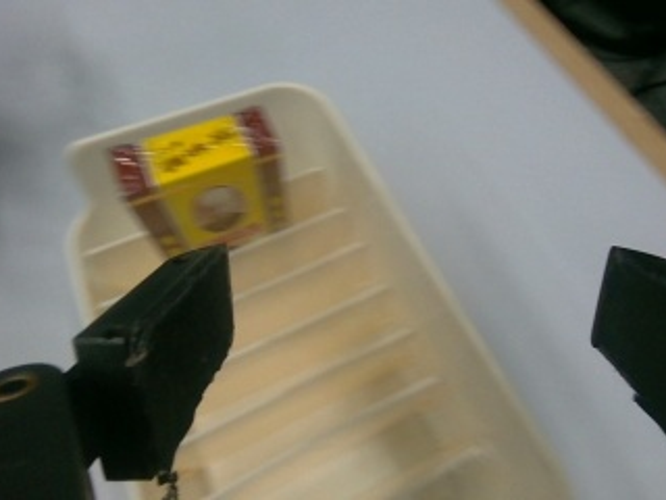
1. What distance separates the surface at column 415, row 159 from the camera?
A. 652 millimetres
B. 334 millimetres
B. 334 millimetres
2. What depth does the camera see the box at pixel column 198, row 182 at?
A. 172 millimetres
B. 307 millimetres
A. 172 millimetres
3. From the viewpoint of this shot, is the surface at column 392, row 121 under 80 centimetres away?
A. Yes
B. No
A. Yes
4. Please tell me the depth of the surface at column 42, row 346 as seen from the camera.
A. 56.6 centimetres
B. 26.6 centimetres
B. 26.6 centimetres
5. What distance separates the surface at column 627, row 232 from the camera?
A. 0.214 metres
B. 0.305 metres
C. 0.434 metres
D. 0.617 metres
B. 0.305 metres
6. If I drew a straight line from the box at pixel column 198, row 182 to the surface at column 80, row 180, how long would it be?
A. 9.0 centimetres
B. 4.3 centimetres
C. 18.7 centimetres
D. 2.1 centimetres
A. 9.0 centimetres
